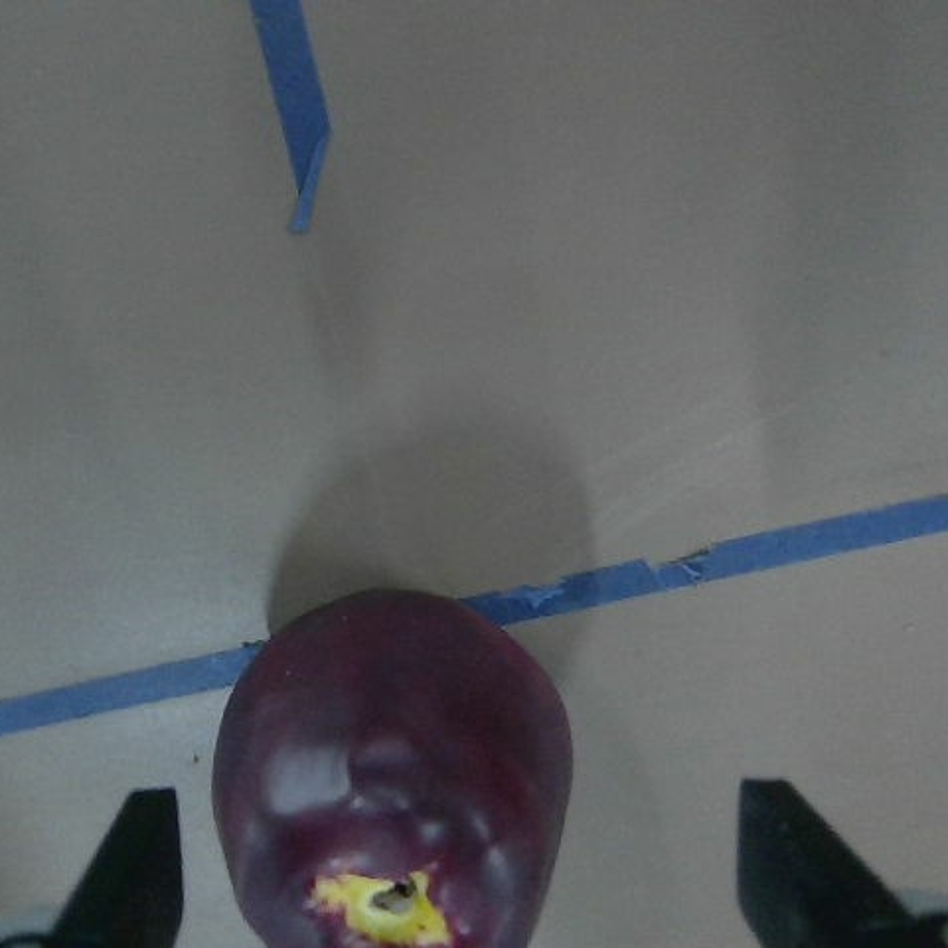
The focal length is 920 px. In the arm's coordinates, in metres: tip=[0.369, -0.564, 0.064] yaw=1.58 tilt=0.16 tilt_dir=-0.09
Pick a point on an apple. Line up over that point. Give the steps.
Apple: at (392, 773)
Spot straight below the gripper: (452, 802)
Gap right in the picture ≈ -0.010 m
Gap up in the picture ≈ 0.003 m
Picture right, in the arm's axes = (cos(yaw), sin(yaw)) = (cos(1.58), sin(1.58)) = (-0.009, 1.000)
Picture up, in the arm's axes = (-sin(yaw), cos(yaw)) = (-1.000, -0.009)
Move = gap right × picture right + gap up × picture up = -0.010 × (-0.009, 1.000) + 0.003 × (-1.000, -0.009) = (-0.003, -0.010) m
New position = tip + move = (0.369, -0.564) + (-0.003, -0.010) = (0.366, -0.574) m
Distance to move = √((-0.003)² + (-0.010)²) = 0.010 m
Lined up before the move (within 0.02 m)? 0.010 < 0.02, so yes
